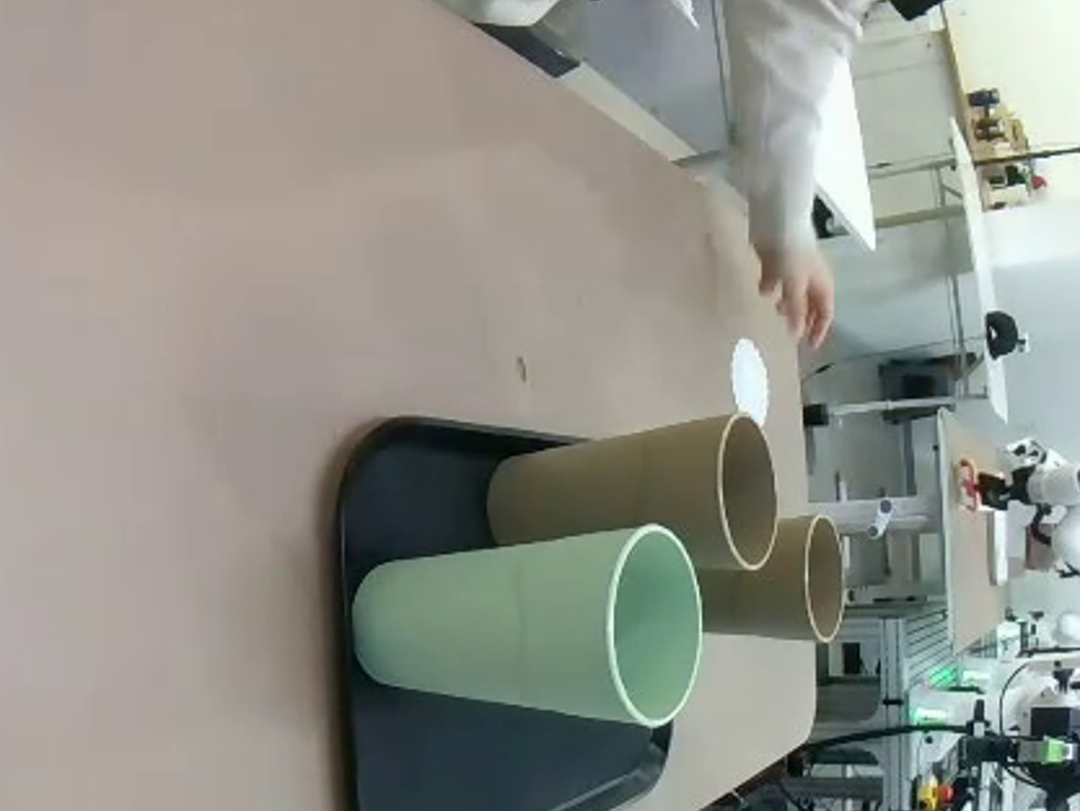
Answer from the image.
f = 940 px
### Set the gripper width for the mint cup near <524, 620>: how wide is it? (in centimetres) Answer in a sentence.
The real-world width of the mint cup near <524, 620> is close to 7.3 cm.

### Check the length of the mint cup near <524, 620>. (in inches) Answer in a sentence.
The real-world length of the mint cup near <524, 620> comes to approximately 6.8 in.

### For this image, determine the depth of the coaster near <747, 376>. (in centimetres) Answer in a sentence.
The distance between the lens and the coaster near <747, 376> is 95.0 cm.

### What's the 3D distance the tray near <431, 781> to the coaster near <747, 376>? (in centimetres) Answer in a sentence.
The real-world distance between the tray near <431, 781> and the coaster near <747, 376> is approximately 59.3 cm.

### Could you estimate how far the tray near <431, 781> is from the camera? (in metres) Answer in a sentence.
The tray near <431, 781> has a depth from the camera of 0.504 m.

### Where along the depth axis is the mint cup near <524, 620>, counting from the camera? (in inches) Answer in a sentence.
The distance between the lens and the mint cup near <524, 620> is 15.5 in.

